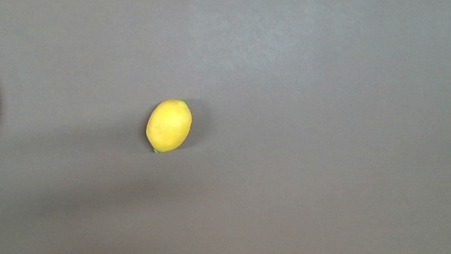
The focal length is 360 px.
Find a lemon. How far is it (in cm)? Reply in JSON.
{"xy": [170, 120], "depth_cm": 52.2}
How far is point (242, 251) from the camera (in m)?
0.623
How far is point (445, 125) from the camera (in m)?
0.581
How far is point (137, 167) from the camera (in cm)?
59.4
